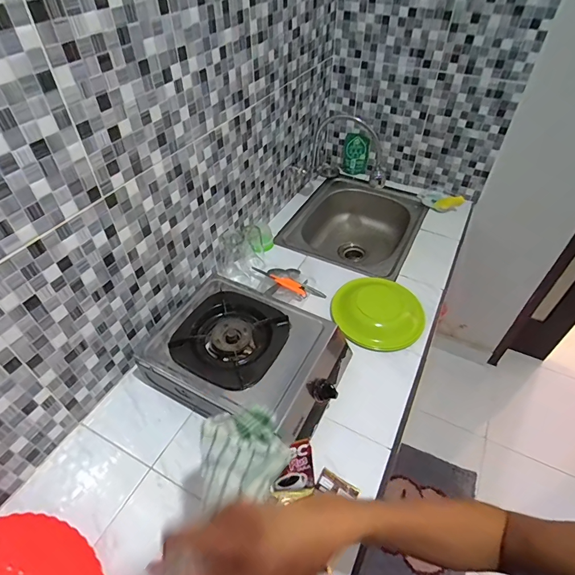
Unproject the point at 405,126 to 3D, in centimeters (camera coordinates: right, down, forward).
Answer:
(39.0, -53.3, 123.8)

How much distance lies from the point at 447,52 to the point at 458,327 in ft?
3.569

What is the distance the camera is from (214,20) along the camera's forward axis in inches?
28.15

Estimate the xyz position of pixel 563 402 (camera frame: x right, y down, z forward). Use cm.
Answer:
(125.2, 51.9, 169.0)

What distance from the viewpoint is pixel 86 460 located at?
28.30 inches

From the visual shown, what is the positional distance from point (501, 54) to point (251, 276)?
0.890 meters

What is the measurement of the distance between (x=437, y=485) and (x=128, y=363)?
1.199m

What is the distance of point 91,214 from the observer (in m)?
0.628

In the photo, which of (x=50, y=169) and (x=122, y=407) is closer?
(x=50, y=169)

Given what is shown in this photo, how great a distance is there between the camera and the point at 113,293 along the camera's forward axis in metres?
0.733

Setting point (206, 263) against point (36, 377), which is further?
point (206, 263)

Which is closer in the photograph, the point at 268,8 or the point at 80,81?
the point at 80,81

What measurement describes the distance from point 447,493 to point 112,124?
1.557 m

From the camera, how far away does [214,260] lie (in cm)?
102.0

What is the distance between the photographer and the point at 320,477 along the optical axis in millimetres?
681

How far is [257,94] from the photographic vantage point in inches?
36.29

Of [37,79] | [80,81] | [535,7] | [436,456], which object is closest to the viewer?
[37,79]

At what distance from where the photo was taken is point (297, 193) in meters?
1.304

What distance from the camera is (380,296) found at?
95.4cm

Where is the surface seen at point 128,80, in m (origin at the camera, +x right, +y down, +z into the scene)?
(-0.255, -0.332, 0.598)

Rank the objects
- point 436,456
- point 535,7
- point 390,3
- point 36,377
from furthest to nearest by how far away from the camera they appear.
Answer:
point 436,456, point 390,3, point 535,7, point 36,377

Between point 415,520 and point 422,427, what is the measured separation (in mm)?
1300

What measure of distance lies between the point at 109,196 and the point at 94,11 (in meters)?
0.262
